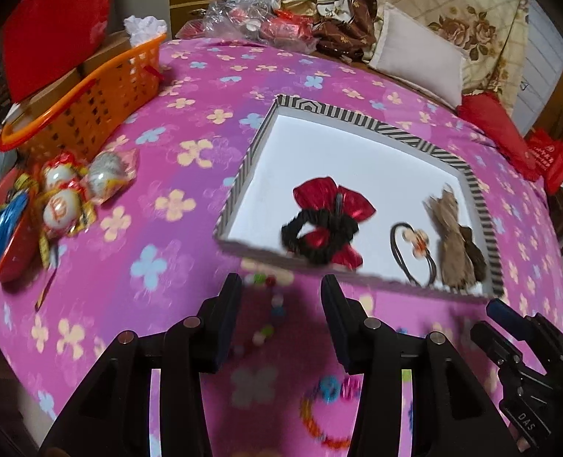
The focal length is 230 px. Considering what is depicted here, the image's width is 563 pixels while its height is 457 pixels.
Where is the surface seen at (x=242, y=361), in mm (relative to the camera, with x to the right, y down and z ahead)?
(-30, 104, 155)

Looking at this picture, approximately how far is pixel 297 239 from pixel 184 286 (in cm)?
10.4

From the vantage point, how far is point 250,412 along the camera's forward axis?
0.437ft

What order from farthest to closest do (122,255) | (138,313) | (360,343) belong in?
(122,255) > (138,313) > (360,343)

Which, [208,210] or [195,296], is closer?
[195,296]

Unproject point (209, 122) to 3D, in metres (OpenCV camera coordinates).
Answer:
(-0.102, -0.151, 0.288)

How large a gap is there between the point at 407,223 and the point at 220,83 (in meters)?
0.39

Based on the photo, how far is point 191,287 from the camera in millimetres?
179

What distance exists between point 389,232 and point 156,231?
0.24 metres

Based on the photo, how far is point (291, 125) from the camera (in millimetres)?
293

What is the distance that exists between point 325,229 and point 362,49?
0.78 m

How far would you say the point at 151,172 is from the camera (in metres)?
0.23

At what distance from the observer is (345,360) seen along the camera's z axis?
0.225 ft

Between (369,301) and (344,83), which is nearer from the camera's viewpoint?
(369,301)

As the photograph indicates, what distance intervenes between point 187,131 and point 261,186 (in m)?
0.15

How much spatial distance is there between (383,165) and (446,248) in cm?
13.9

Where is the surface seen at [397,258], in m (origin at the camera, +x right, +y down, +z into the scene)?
(0.120, 0.032, 0.213)

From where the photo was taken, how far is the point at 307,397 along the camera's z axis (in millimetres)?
144

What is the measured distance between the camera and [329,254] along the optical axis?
165mm

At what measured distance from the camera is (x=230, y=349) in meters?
0.16

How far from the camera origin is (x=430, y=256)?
218 millimetres

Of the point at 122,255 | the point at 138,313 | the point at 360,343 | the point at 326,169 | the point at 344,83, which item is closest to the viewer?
the point at 360,343

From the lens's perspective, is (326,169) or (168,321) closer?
(168,321)
